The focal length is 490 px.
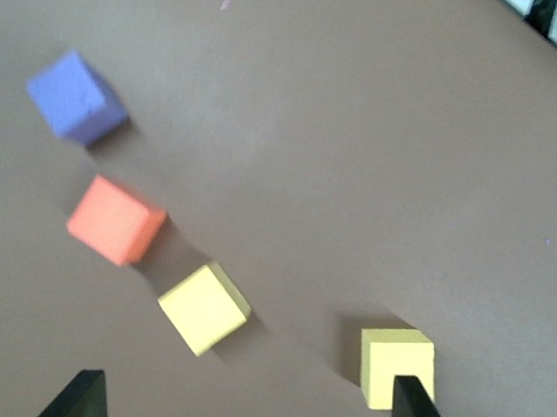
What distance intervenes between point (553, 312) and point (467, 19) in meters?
0.321

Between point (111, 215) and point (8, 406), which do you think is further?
point (8, 406)

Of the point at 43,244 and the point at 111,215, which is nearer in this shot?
the point at 111,215

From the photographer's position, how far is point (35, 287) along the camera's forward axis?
20.64 inches

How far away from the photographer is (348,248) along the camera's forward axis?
513 millimetres

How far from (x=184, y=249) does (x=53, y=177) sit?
162 mm

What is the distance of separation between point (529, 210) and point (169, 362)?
1.358 feet

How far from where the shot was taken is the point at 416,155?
513 mm

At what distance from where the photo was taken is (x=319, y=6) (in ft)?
1.704

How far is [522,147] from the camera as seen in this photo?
1.670ft

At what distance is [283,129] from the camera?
518 mm

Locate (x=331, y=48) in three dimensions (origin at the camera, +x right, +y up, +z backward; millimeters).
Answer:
(56, 170, -518)

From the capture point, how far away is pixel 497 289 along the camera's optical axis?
0.507 meters

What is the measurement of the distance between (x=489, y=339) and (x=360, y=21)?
14.26 inches

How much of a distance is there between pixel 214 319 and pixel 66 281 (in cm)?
18.3

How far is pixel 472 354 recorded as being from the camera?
507 mm

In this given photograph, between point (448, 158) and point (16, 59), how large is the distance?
1.562ft

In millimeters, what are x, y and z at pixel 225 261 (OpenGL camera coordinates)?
(-56, -57, -518)

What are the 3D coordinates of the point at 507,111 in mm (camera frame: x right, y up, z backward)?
(241, 102, -511)

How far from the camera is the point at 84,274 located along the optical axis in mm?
523
